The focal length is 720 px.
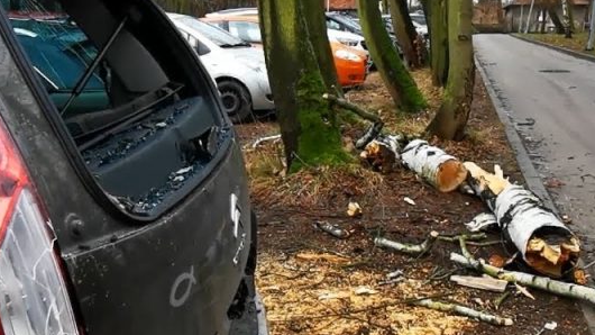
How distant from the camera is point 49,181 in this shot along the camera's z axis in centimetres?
130

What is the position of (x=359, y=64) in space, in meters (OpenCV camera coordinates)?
(1.23, -2.05, 14.36)

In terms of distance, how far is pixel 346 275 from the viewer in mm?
4739

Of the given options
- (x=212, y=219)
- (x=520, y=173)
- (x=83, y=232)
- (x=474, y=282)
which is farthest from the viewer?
(x=520, y=173)

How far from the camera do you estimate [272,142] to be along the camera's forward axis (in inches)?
307

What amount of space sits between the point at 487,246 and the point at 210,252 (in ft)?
12.2

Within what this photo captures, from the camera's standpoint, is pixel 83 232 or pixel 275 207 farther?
pixel 275 207

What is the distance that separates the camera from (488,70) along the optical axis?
2163 cm

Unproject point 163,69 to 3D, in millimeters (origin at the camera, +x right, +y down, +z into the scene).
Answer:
(-478, -349, 2515)

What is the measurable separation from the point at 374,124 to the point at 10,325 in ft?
20.7

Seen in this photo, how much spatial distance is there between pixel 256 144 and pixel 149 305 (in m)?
6.32

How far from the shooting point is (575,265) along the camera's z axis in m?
4.61

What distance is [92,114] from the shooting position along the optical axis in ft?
6.51

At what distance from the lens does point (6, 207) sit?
1.20 meters

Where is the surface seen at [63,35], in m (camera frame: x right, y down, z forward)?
(-0.80, -0.45, 2.38)

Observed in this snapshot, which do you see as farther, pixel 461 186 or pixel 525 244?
pixel 461 186

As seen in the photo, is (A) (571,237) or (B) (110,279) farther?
(A) (571,237)

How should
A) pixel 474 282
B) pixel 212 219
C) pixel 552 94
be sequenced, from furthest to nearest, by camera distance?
pixel 552 94
pixel 474 282
pixel 212 219

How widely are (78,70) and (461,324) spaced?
267 centimetres

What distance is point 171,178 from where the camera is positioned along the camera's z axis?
6.23 feet

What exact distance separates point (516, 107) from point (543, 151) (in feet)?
14.6

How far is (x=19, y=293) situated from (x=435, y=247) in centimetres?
430

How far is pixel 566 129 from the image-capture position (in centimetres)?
1101
